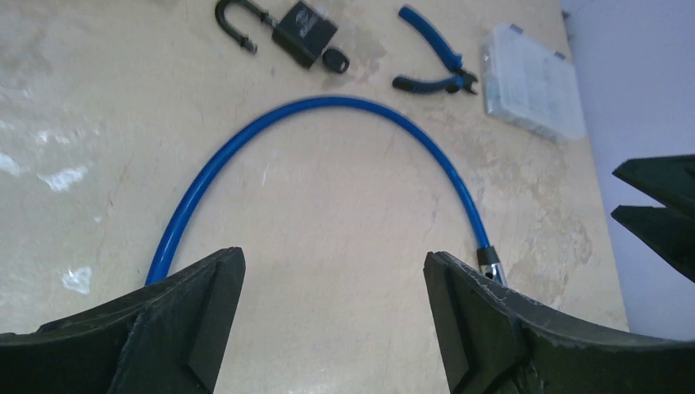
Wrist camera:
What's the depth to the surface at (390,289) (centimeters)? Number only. 36.4
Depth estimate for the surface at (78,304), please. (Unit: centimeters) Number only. 23.3
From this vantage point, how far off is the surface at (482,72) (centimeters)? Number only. 52.6
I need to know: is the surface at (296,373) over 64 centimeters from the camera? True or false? false
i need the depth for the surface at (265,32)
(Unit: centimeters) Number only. 35.0
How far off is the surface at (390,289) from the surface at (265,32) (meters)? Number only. 0.288
